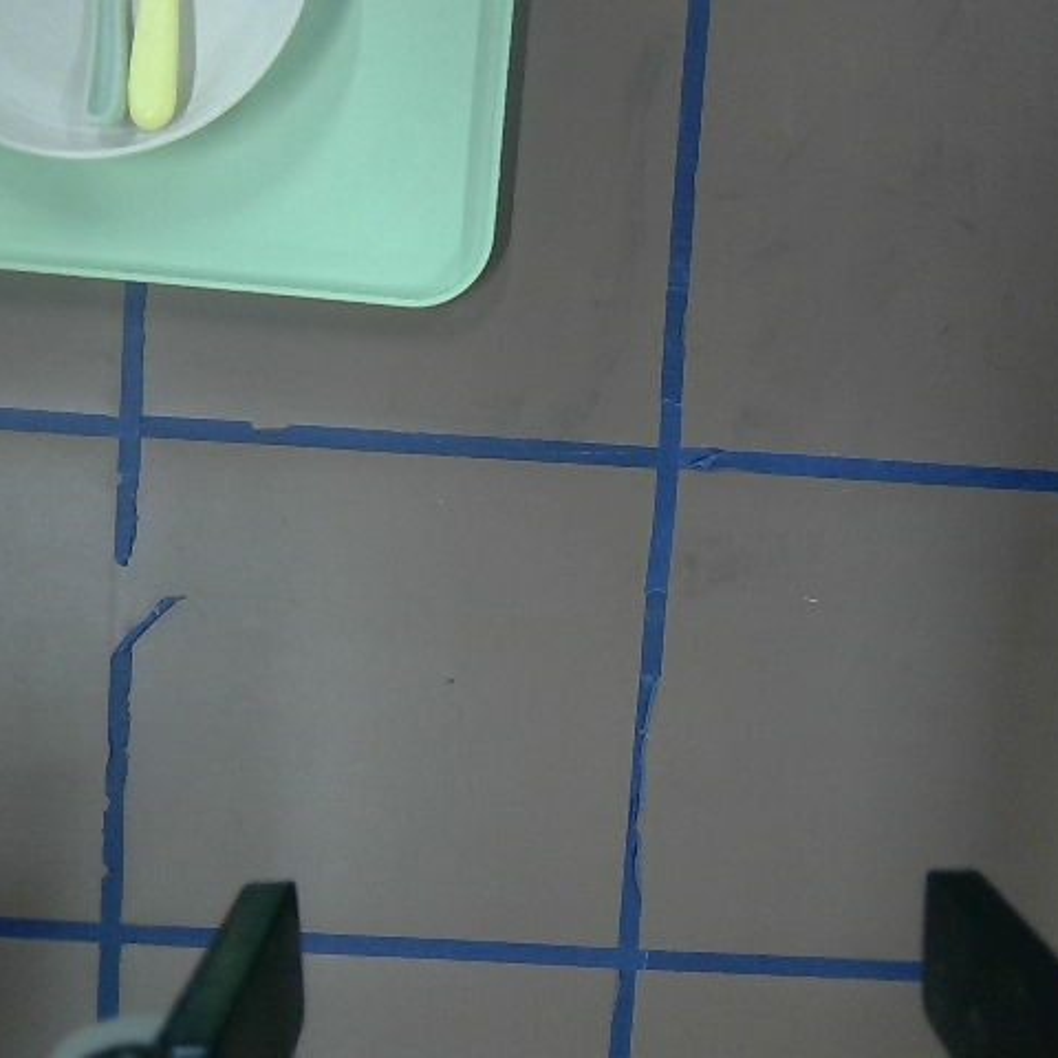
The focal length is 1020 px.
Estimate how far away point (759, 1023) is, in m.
0.49
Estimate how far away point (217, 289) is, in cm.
45.9
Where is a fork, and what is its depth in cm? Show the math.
Position in the image: (157, 67)
Edges: (128, 66), (184, 66)
Size in the image = 184 - 128 = 56 px
True size ~ 2.4 cm
Depth = focal length * true size / size in the image = 1020 * 2.4 / 56 = 43.7 cm
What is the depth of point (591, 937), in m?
0.49
